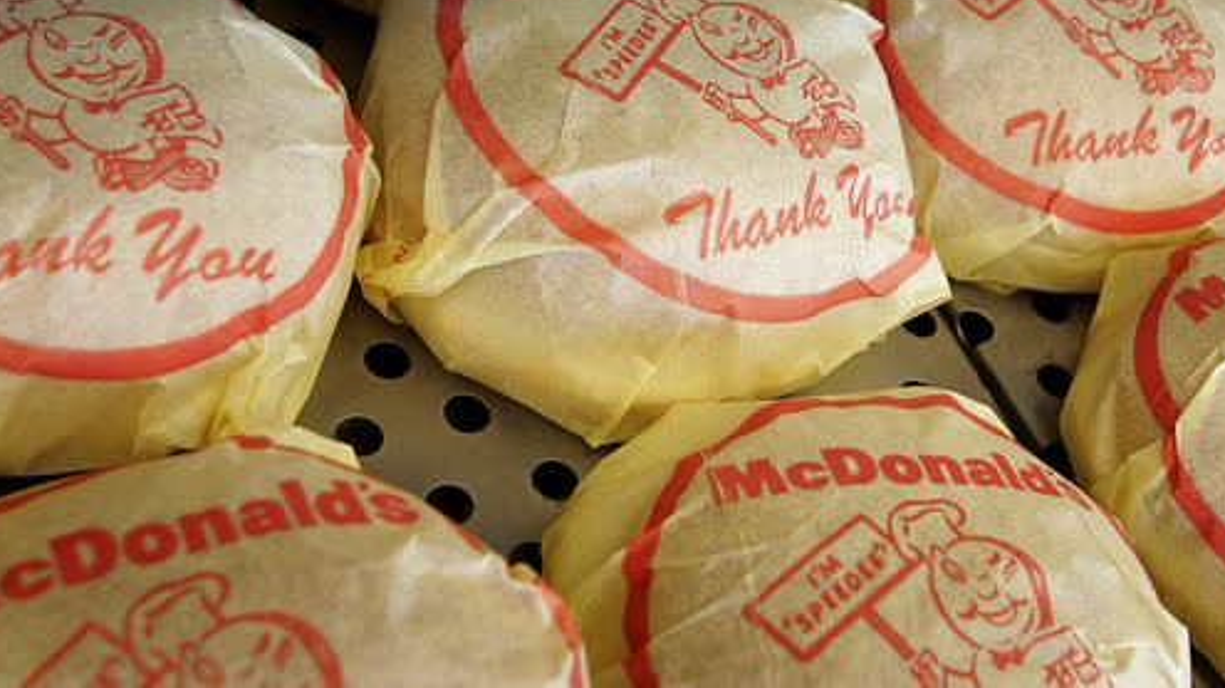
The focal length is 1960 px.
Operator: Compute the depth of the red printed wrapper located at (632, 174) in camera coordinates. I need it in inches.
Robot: It's 12.1 in away.
